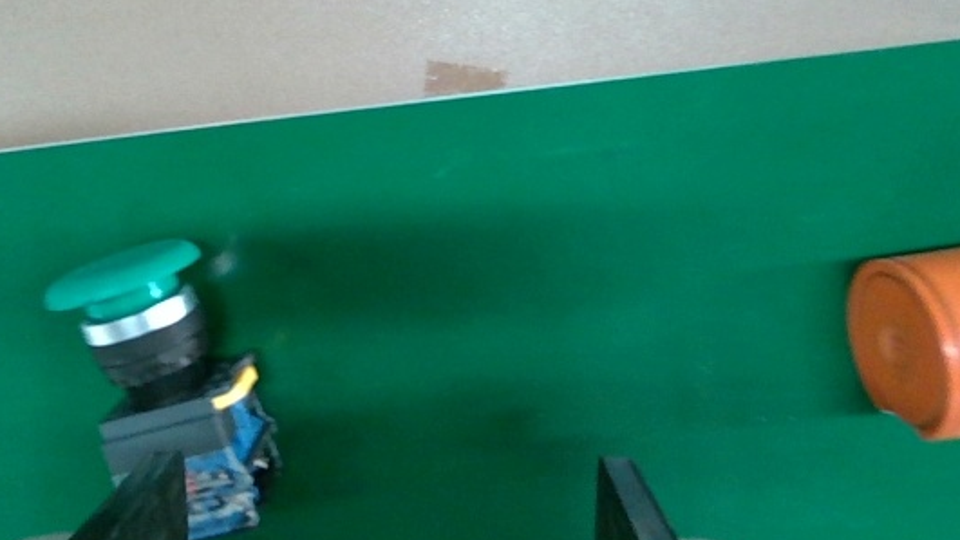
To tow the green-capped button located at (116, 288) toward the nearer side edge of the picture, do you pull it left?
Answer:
Yes
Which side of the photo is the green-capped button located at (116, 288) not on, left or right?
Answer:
Right
